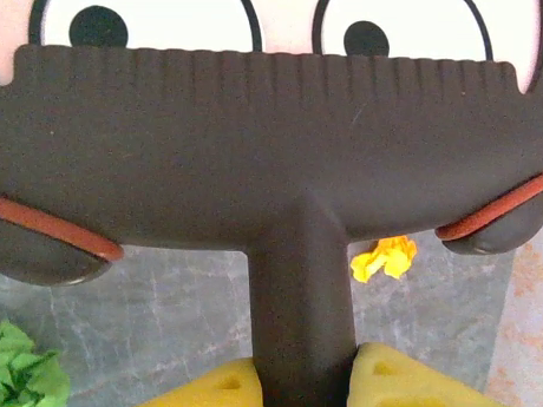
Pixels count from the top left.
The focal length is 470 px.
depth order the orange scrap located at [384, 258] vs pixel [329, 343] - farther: The orange scrap located at [384, 258]
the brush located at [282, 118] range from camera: 8.4 cm
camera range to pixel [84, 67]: 7.9 cm
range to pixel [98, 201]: 7.9 cm
